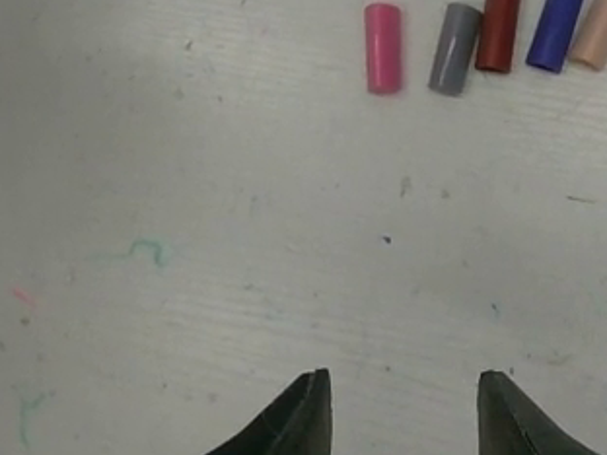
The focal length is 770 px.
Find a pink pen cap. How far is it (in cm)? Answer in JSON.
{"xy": [382, 18], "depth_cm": 27.3}
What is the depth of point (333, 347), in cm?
29.1
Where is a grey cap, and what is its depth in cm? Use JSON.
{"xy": [460, 30], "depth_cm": 26.7}
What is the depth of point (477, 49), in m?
0.27
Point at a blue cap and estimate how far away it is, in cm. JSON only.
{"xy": [551, 43], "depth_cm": 26.1}
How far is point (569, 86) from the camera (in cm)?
26.9
